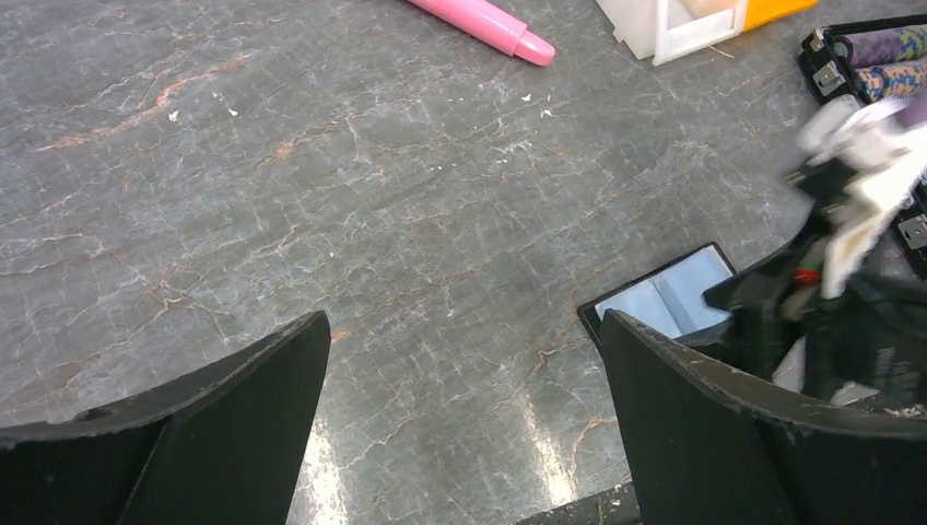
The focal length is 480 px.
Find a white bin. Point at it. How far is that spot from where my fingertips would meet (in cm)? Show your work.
Where the fingertips would meet: pixel (464, 323), depth ≈ 14.9 cm
White bin: pixel (673, 35), depth ≈ 45.6 cm
Ahead = object depth - fingertip depth = 45.6 - 14.9 = 30.7 cm
Right of the fingertips ≈ 19.9 cm
Down from the fingertips ≈ -24.1 cm
Total distance = √(ahead² + right² + down²) = √(30.7² + 19.9² + (-24.1)²) = 43.8 cm
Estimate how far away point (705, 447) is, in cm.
8.5
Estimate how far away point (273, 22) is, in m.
0.443
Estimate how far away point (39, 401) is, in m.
0.318
